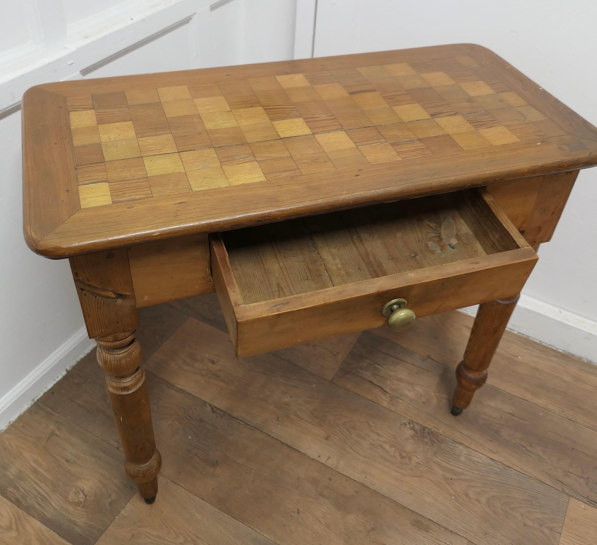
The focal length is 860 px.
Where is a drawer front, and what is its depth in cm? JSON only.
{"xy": [371, 291], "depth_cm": 141.1}
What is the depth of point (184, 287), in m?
1.51
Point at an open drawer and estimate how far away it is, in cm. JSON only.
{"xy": [363, 268], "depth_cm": 158.3}
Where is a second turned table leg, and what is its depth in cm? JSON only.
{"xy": [120, 357], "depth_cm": 152.4}
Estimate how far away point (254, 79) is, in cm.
172.6
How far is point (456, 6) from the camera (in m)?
1.99
